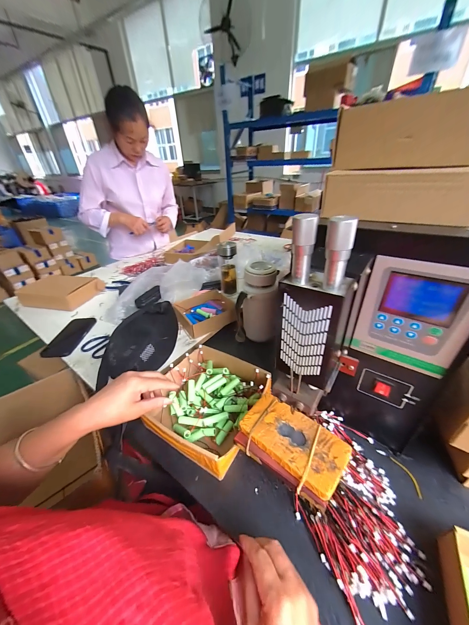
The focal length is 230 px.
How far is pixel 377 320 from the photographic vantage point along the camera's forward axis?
0.312m

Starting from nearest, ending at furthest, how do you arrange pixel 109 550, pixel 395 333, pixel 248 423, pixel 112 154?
pixel 109 550 < pixel 395 333 < pixel 248 423 < pixel 112 154

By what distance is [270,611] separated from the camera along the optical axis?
210mm

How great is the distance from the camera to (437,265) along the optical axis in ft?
0.803

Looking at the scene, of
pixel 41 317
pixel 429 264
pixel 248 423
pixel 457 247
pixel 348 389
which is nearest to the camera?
pixel 457 247

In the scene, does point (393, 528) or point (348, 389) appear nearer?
point (393, 528)

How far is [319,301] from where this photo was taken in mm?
218

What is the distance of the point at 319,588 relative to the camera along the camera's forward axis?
28.2 centimetres

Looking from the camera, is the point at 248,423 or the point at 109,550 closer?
the point at 109,550

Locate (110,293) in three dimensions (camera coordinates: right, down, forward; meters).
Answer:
(-0.499, -0.075, 0.917)

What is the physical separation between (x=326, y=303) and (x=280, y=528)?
0.343m

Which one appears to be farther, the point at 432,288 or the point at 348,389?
the point at 348,389

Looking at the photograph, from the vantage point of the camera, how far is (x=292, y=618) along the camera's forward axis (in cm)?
20.4

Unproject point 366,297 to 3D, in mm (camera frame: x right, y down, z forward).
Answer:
(179, -20, 308)

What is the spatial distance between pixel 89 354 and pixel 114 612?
55.6cm

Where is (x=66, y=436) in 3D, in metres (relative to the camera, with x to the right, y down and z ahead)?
(-0.223, 0.166, 0.304)

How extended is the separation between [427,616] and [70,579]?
384 millimetres

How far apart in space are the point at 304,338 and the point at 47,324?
0.842m

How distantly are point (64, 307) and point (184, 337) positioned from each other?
50.9 centimetres

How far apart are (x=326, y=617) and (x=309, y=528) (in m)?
0.077

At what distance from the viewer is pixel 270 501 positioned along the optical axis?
14.12 inches

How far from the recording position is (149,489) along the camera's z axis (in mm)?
468

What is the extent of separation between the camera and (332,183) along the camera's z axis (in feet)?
0.955
